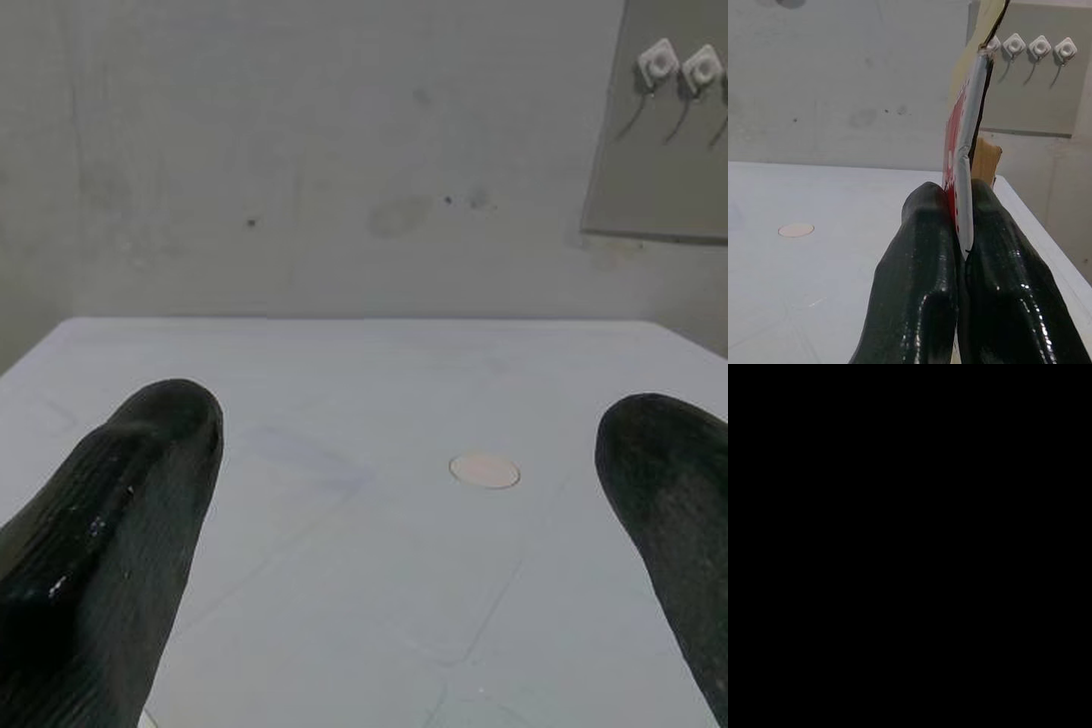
Which of the surface at column 836, row 255 and the surface at column 1005, row 196 is at the front, depth-wise?
=> surface at column 836, row 255
From where this photo was taken, how far away is the surface at column 1008, row 76? I need it in inches. Just the number.
=> 28.5
How much depth separates the surface at column 961, row 179 from the surface at column 841, row 147? I need it in inches. Just the number.
=> 30.1
